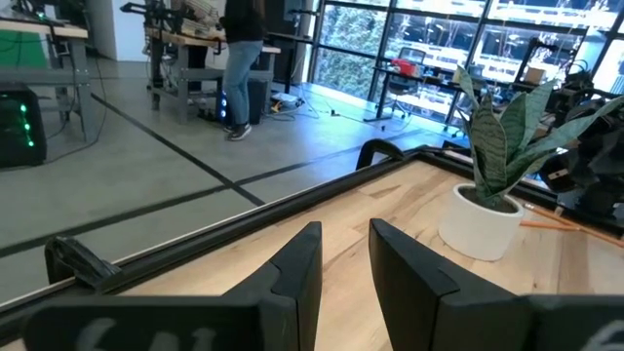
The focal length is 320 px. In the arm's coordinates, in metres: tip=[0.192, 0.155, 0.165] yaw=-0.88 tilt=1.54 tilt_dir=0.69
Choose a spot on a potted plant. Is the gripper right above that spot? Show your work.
Potted plant: at (480, 222)
Going straight down, the gripper lands: below the image
Error right in the image ≈ 0.233 m
Error up in the image ≈ 0.276 m
Image right, in the arm's axes = (cos(yaw), sin(yaw)) = (cos(-0.88), sin(-0.88)) = (0.637, -0.771)
Image up, in the arm's axes = (-sin(yaw), cos(yaw)) = (0.771, 0.637)
Move = error right × image right + error up × image up = 0.233 × (0.637, -0.771) + 0.276 × (0.771, 0.637) = (0.361, -0.004) m
New position = tip + move = (0.192, 0.155) + (0.361, -0.004) = (0.553, 0.151) m
Distance to move = √(0.361² + (-0.004)²) = 0.361 m
Lined up (within 0.02 m)? 0.361 ≥ 0.02, so no
